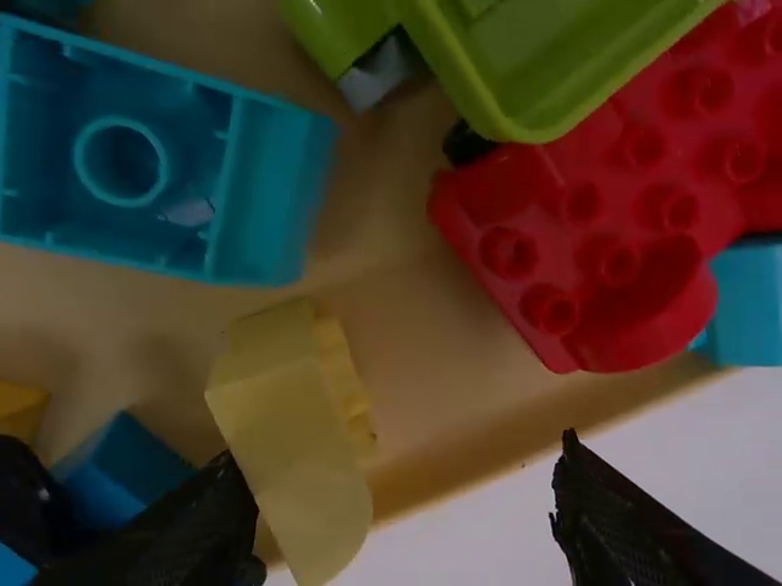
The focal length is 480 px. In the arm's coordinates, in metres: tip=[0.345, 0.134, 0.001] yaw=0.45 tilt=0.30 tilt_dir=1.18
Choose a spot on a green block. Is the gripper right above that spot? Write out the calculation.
Green block: at (551, 68)
Where the gripper would land: (380, 410)
Offset right in the image ≈ 0.020 m
Offset up in the image ≈ 0.072 m
Image right, in the arm's axes = (cos(yaw), sin(yaw)) = (cos(0.45), sin(0.45)) = (0.900, 0.435)
Image up, in the arm's axes = (-sin(yaw), cos(yaw)) = (-0.435, 0.900)
Move = offset right × image right + offset up × image up = 0.020 × (0.900, 0.435) + 0.072 × (-0.435, 0.900) = (-0.013, 0.073) m
Goal = tip + move = (0.345, 0.134) + (-0.013, 0.073) = (0.332, 0.207) m
Length of the move = √((-0.013)² + 0.073²) = 0.074 m
Lined up (within 0.02 m)? 0.074 ≥ 0.02, so no
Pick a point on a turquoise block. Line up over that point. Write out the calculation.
Turquoise block: at (264, 183)
Where the gripper would land: (380, 410)
Offset right in the image ≈ -0.022 m
Offset up in the image ≈ 0.055 m
Image right, in the arm's axes = (cos(yaw), sin(yaw)) = (cos(0.45), sin(0.45)) = (0.900, 0.435)
Image up, in the arm's axes = (-sin(yaw), cos(yaw)) = (-0.435, 0.900)
Move = offset right × image right + offset up × image up = -0.022 × (0.900, 0.435) + 0.055 × (-0.435, 0.900) = (-0.044, 0.040) m
Goal = tip + move = (0.345, 0.134) + (-0.044, 0.040) = (0.301, 0.174) m
Length of the move = √((-0.044)² + 0.040²) = 0.059 m
Lined up to begin with (within 0.02 m)? 0.059 ≥ 0.02, so no
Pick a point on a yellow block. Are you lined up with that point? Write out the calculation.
Yellow block: at (287, 420)
Where the gripper would land: (380, 410)
Offset right in the image ≈ -0.021 m
Offset up in the image ≈ 0.016 m, ignoring height (the point only appears below the landing spot because of the viewpoint)
Image right, in the arm's axes = (cos(yaw), sin(yaw)) = (cos(0.45), sin(0.45)) = (0.900, 0.435)
Image up, in the arm's axes = (-sin(yaw), cos(yaw)) = (-0.435, 0.900)
Move = offset right × image right + offset up × image up = -0.021 × (0.900, 0.435) + 0.016 × (-0.435, 0.900) = (-0.026, 0.005) m
Goal = tip + move = (0.345, 0.134) + (-0.026, 0.005) = (0.319, 0.139) m
Length of the move = √((-0.026)² + 0.005²) = 0.026 m
Lined up (within 0.02 m)? 0.026 ≥ 0.02, so no
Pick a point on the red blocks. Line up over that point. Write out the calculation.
Red blocks: at (524, 232)
Where the gripper would land: (380, 410)
Offset right in the image ≈ 0.024 m
Offset up in the image ≈ 0.046 m
Image right, in the arm's axes = (cos(yaw), sin(yaw)) = (cos(0.45), sin(0.45)) = (0.900, 0.435)
Image up, in the arm's axes = (-sin(yaw), cos(yaw)) = (-0.435, 0.900)
Move = offset right × image right + offset up × image up = 0.024 × (0.900, 0.435) + 0.046 × (-0.435, 0.900) = (0.002, 0.052) m
Goal = tip + move = (0.345, 0.134) + (0.002, 0.052) = (0.347, 0.186) m
Length of the move = √(0.002² + 0.052²) = 0.052 m
Lined up to begin with (within 0.02 m)? 0.052 ≥ 0.02, so no
